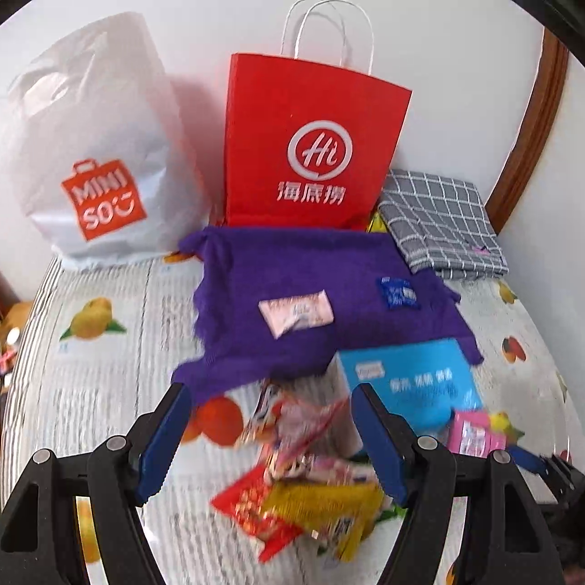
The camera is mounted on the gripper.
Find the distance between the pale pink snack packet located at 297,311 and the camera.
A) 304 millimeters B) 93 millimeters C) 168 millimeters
A
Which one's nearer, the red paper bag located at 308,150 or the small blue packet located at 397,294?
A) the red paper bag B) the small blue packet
A
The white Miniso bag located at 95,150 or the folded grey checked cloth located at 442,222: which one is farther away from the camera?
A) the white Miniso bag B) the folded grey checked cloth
B
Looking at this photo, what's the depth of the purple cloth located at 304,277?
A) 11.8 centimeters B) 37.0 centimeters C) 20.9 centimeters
B
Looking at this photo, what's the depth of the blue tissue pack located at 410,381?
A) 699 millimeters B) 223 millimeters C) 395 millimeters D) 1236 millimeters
B
